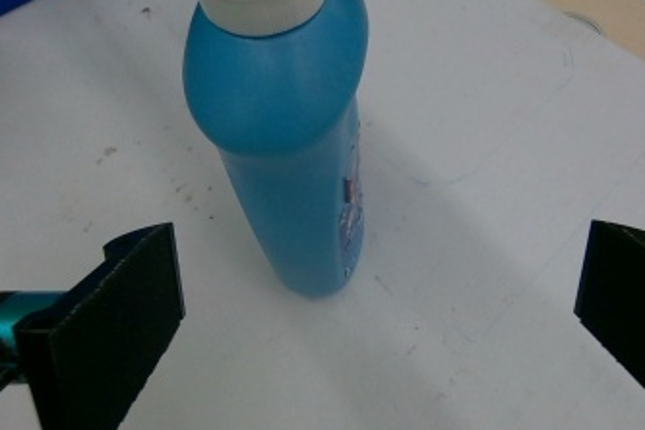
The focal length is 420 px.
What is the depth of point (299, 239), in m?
0.167
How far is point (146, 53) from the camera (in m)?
0.333
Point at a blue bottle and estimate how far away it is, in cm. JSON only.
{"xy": [277, 37], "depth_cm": 9.9}
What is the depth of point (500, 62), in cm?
31.4
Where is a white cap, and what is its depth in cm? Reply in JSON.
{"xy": [254, 6], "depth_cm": 9.1}
